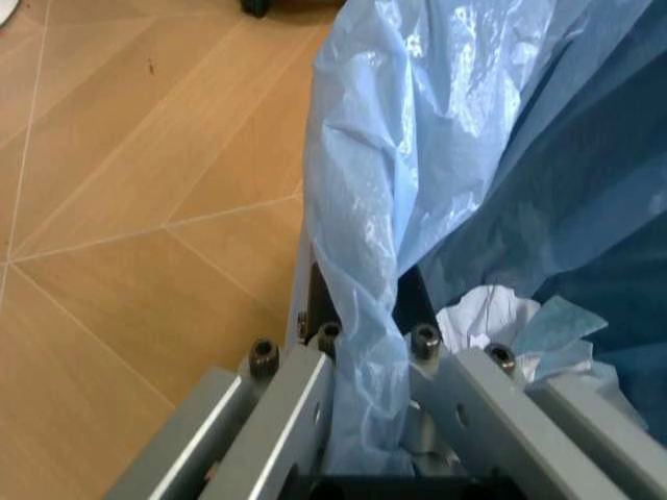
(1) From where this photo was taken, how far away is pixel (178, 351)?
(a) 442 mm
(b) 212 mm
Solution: a
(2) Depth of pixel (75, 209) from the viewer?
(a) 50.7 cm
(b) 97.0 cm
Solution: a
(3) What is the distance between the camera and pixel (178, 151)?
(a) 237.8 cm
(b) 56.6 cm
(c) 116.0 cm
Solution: b
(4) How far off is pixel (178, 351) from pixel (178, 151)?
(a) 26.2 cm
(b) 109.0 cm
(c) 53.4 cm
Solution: a
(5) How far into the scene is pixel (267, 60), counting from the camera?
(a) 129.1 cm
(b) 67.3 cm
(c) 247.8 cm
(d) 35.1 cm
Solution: b
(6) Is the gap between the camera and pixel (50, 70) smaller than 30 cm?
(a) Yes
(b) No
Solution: b
